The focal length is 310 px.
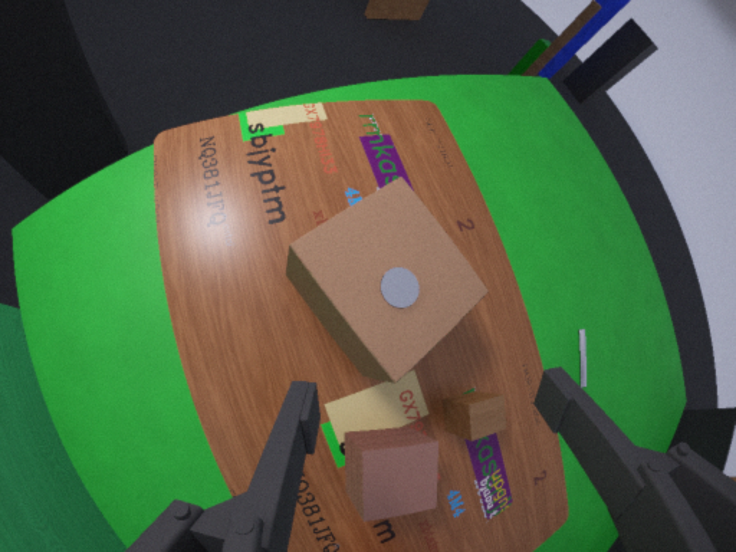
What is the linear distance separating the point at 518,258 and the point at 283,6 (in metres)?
2.172

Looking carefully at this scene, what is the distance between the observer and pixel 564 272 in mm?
342

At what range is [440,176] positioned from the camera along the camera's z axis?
31.5cm

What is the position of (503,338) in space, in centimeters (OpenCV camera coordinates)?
(13.7, 6.3, 28.9)

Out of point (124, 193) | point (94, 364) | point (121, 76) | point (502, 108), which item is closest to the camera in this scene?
point (94, 364)

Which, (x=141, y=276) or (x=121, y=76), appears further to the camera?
(x=121, y=76)

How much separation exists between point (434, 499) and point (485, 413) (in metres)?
0.079

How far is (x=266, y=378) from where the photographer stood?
22.0 centimetres

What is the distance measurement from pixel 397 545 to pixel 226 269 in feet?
0.947

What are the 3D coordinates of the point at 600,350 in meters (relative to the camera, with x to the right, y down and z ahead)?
(0.319, 0.102, 0.335)

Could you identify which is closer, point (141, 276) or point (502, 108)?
point (141, 276)

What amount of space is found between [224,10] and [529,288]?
7.305ft

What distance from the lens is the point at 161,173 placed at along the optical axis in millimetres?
231

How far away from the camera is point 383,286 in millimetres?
184

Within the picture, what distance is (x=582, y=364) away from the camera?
1.015 feet

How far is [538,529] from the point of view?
0.807 feet

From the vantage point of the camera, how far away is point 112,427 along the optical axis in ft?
0.557
